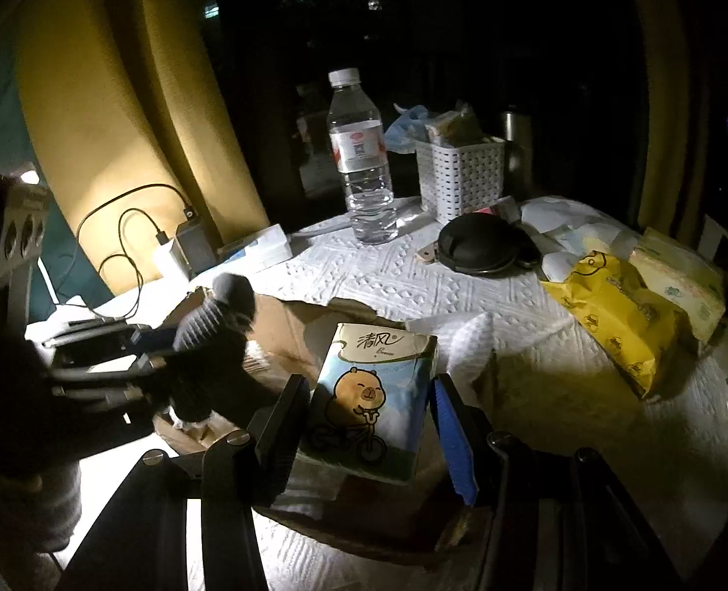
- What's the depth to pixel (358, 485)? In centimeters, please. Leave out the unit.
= 12.8
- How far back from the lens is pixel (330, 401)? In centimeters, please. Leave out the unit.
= 11.1
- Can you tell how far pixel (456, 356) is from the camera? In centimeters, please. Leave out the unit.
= 15.2
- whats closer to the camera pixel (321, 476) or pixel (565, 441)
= pixel (321, 476)
